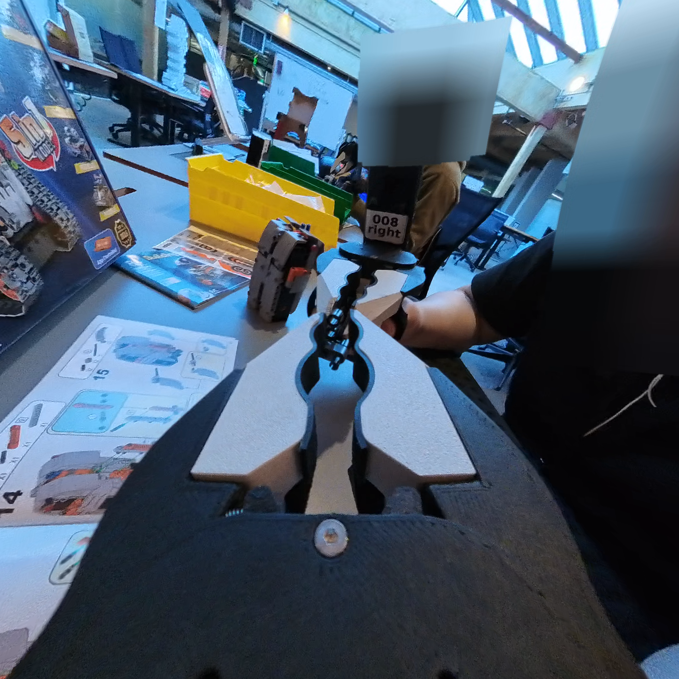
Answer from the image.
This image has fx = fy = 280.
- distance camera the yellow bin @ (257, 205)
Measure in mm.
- 531 mm
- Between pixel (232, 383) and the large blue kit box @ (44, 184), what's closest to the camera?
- pixel (232, 383)
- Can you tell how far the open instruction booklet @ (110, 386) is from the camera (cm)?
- 21.7 cm
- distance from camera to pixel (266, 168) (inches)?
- 33.7 in
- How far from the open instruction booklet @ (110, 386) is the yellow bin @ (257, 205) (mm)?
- 424 mm
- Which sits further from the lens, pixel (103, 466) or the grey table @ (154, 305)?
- the grey table @ (154, 305)
